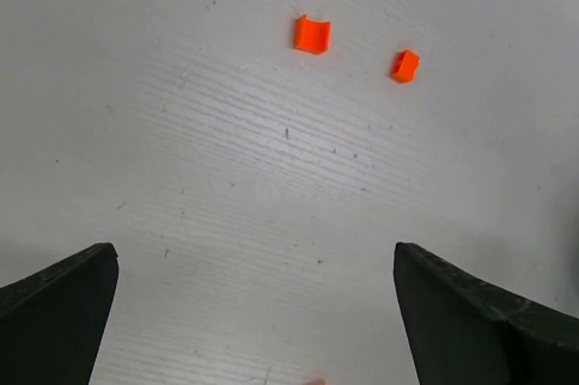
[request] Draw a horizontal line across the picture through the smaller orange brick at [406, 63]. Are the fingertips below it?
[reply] yes
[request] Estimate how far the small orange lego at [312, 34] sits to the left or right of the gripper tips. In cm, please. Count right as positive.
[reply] 2.9
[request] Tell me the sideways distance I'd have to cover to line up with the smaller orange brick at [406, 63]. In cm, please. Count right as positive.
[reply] 8.4
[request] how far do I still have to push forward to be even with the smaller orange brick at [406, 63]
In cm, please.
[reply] 14.7
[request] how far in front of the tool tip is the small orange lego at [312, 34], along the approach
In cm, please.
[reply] 14.2
